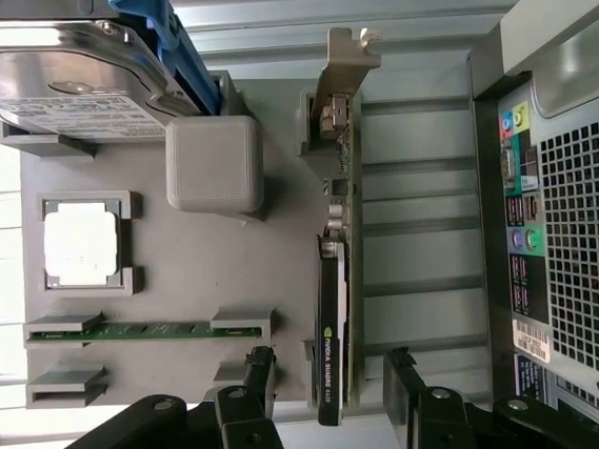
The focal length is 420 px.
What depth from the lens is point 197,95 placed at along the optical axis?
0.632 feet

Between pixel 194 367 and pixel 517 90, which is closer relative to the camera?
pixel 517 90

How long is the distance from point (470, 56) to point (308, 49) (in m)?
0.10

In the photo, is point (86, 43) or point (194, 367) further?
point (194, 367)

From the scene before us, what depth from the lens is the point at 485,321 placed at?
269 mm

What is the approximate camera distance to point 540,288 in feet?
0.73

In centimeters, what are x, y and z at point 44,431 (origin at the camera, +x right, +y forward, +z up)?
(-17.2, 27.5, -14.0)

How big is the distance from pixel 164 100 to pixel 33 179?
0.14 m

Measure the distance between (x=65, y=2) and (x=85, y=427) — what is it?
0.27 meters

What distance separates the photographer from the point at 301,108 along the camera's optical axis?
231 mm

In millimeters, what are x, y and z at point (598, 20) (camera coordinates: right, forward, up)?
(117, 161, 80)

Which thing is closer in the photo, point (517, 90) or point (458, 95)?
point (517, 90)

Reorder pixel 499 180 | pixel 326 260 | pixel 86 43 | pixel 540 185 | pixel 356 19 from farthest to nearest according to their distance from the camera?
pixel 356 19 → pixel 499 180 → pixel 540 185 → pixel 326 260 → pixel 86 43

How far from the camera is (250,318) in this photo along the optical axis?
248 millimetres

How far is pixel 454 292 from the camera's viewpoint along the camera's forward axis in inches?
10.65

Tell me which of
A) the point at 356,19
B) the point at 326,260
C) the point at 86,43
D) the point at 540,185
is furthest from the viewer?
the point at 356,19

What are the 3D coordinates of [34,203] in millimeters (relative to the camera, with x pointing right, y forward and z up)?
(-169, 265, 13)

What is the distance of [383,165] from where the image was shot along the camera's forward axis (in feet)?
0.89

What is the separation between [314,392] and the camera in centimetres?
22.5

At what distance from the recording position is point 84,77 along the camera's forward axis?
0.488ft

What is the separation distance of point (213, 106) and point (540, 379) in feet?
0.83

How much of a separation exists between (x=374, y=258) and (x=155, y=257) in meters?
0.14

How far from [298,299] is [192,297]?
0.224ft
